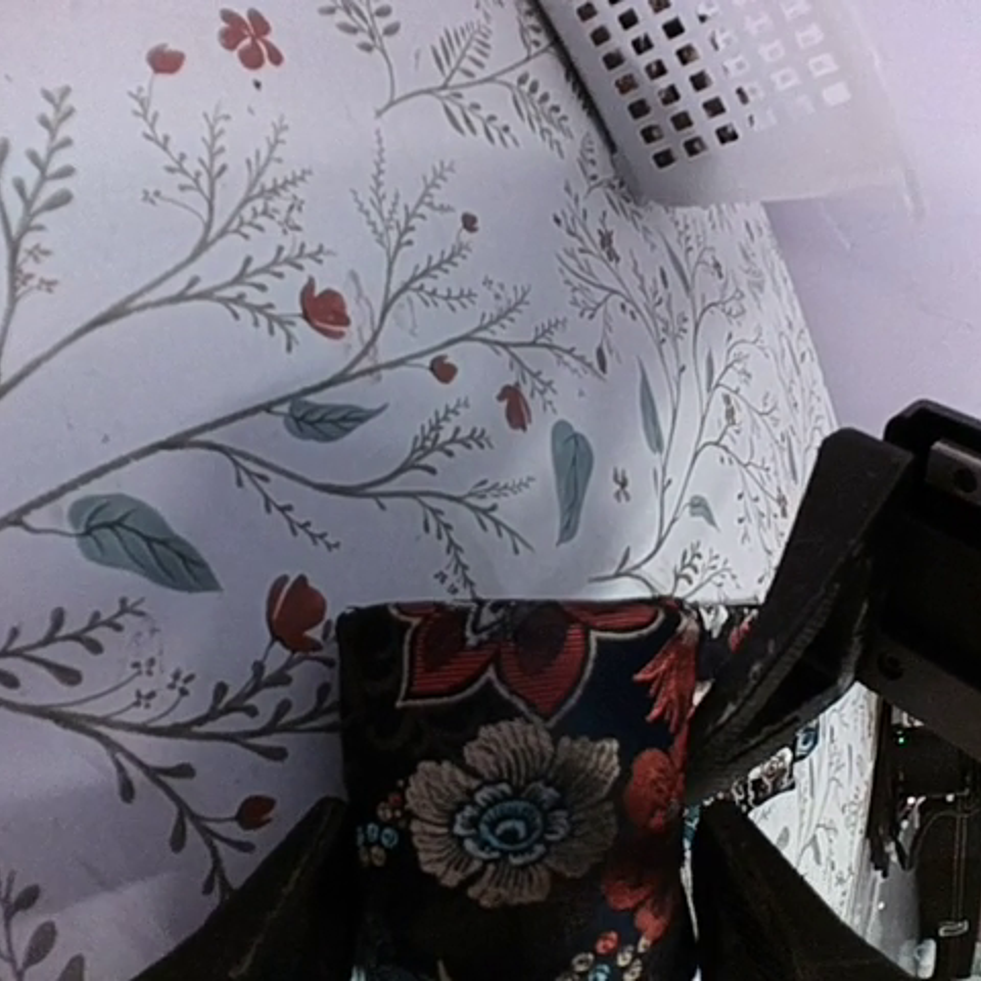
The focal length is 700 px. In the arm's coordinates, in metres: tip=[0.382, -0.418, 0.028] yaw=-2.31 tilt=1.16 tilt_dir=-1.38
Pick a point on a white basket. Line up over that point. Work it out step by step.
White basket: at (728, 101)
Where the gripper would land: (406, 819)
Error right in the picture ≈ 0.071 m
Error up in the picture ≈ 0.209 m
Picture right, in the arm's axes = (cos(yaw), sin(yaw)) = (cos(-2.31), sin(-2.31)) = (-0.674, -0.739)
Picture up, in the arm's axes = (-sin(yaw), cos(yaw)) = (0.739, -0.674)
Move = error right × picture right + error up × picture up = 0.071 × (-0.674, -0.739) + 0.209 × (0.739, -0.674) = (0.107, -0.193) m
Target = tip + move = (0.382, -0.418) + (0.107, -0.193) = (0.489, -0.611) m
Distance to move = √(0.107² + (-0.193)²) = 0.221 m
Lined up before the move (within 0.02 m)? 0.221 ≥ 0.02, so no
